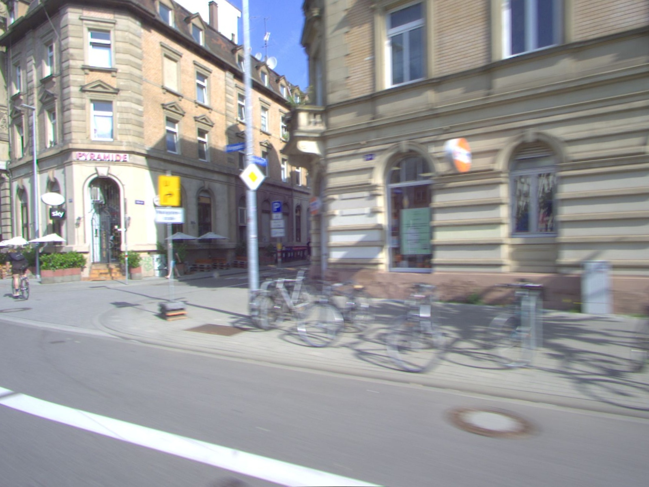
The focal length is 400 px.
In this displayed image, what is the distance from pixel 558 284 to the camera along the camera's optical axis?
321 inches

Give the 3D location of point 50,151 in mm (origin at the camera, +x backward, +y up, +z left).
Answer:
(-21476, 4645, 14347)

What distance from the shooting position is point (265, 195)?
31429mm

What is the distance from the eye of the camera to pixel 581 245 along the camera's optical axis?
7.99 meters

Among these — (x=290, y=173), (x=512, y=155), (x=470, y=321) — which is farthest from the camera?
(x=290, y=173)

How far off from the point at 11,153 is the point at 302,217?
20989mm

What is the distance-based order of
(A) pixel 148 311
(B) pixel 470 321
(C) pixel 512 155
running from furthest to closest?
(A) pixel 148 311, (C) pixel 512 155, (B) pixel 470 321

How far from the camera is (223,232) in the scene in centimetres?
2699

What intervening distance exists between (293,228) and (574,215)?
28294mm

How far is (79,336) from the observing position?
7416 mm

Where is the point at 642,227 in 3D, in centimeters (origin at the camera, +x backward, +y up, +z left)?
(-745, 29, -611)

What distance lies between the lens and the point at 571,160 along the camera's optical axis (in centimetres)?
806

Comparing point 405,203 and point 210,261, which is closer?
point 405,203

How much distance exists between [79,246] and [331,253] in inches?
585

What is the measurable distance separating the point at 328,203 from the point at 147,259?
13.5 m

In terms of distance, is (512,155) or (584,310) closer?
(584,310)

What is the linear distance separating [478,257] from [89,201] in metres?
19.0

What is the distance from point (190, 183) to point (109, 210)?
4610 mm

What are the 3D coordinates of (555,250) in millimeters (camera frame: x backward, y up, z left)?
(-8469, -149, -5012)

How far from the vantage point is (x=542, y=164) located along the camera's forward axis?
28.9 feet

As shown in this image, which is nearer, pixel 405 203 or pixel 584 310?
pixel 584 310

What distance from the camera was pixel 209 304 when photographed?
10.6 m

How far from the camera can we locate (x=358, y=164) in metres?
11.0
